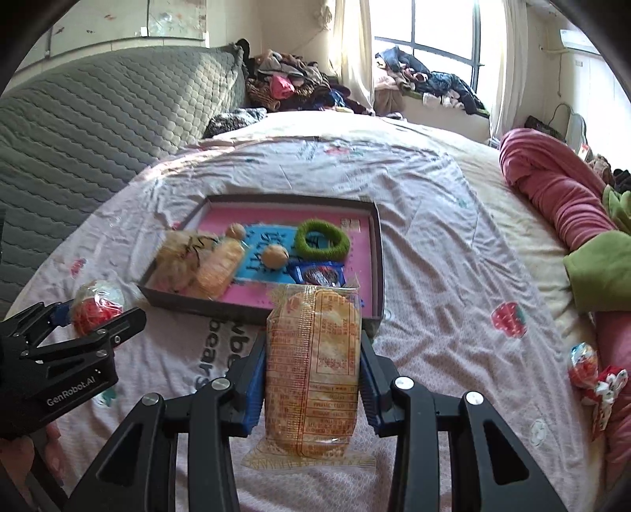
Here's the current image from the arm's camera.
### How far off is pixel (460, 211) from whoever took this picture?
422 mm

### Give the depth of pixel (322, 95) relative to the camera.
1436 mm

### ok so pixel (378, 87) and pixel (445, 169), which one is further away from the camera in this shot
pixel (378, 87)

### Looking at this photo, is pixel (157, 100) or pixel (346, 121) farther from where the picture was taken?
pixel (346, 121)

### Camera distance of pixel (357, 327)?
107 mm

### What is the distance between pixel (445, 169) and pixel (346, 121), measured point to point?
710 mm

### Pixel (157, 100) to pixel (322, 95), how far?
1226 mm

